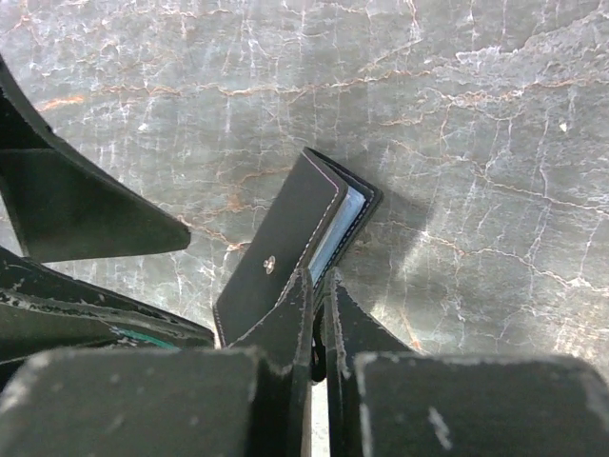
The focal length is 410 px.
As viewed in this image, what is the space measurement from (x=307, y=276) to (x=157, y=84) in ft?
0.760

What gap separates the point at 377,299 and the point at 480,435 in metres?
0.183

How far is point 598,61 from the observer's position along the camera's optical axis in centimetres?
17.0

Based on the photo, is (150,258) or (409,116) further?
(150,258)

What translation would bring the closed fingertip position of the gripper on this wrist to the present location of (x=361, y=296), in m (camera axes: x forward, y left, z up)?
(0.065, -0.024, -0.018)

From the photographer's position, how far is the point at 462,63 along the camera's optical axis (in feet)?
0.649

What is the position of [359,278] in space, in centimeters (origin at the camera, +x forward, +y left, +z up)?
(21.6, -2.9, -2.6)

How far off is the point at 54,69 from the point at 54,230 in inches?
9.48

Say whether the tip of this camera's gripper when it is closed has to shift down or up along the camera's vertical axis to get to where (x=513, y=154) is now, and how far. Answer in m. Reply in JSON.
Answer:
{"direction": "up", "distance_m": 0.051}

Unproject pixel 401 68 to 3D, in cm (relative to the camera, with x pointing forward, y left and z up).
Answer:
(21.3, -5.1, 8.4)

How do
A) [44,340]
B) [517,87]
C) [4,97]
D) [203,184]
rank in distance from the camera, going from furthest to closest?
[203,184] → [517,87] → [4,97] → [44,340]

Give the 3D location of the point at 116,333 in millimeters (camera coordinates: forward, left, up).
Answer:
(137, 61, -34)

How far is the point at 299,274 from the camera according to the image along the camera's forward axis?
13.7 centimetres

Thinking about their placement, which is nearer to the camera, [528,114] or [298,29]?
[528,114]

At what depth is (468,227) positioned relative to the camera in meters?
0.191

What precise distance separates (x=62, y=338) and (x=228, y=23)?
22.2cm

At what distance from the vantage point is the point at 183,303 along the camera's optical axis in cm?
27.4

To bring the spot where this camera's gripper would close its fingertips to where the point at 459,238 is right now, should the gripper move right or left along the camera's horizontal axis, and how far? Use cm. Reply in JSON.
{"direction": "right", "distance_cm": 6.8}

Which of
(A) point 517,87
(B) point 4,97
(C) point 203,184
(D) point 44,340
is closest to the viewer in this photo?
(D) point 44,340

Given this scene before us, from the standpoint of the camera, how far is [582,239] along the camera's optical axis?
168mm

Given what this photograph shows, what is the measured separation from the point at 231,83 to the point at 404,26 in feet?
0.375

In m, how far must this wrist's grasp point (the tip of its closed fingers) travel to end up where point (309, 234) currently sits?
0.025

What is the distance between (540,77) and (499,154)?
0.038 meters

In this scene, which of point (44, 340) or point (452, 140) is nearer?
point (44, 340)

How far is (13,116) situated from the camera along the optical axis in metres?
0.168

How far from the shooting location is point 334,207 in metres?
0.162

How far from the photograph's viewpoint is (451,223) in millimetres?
195
